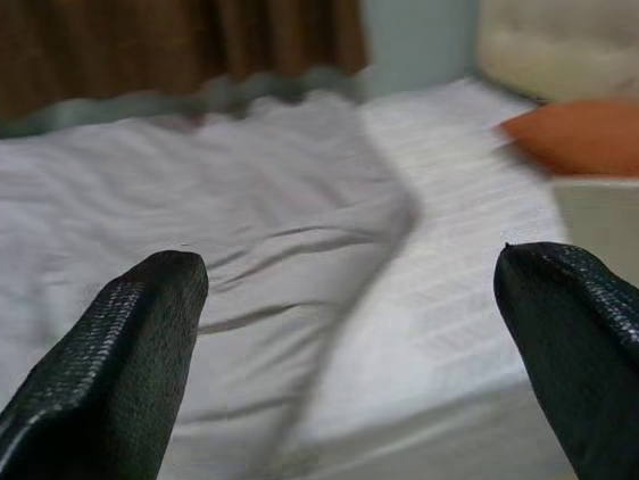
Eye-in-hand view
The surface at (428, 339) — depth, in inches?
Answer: Approx. 20.9 in.
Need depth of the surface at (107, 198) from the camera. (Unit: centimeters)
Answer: Approx. 86.3 cm.
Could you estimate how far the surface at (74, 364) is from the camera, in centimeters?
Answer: Approx. 6.1 cm.
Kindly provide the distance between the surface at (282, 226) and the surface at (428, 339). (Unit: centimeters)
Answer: Approx. 24.7 cm.
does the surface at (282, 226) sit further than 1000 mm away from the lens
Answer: No.
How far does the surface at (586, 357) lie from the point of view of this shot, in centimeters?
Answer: Approx. 6.9 cm.
